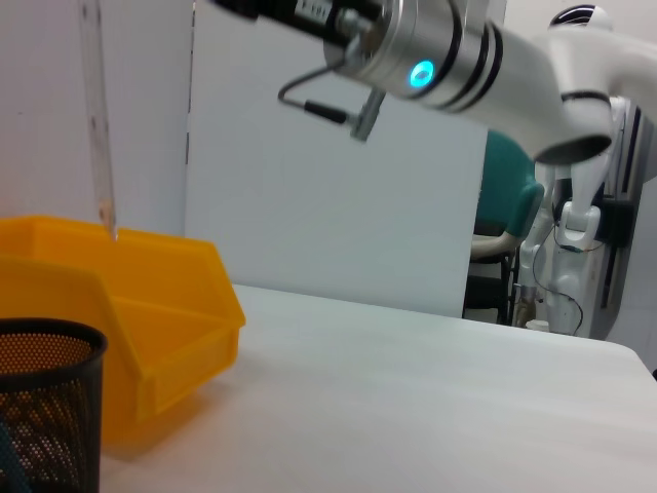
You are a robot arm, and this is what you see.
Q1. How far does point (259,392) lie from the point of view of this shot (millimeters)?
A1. 519 mm

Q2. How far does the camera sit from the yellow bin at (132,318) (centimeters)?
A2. 52.6 cm

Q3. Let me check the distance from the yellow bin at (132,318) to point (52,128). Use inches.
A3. 7.9 in

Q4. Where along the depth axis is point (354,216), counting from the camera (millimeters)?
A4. 811 mm

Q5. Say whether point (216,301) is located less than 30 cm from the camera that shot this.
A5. no

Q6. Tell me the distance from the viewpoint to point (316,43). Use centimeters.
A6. 77.8 cm

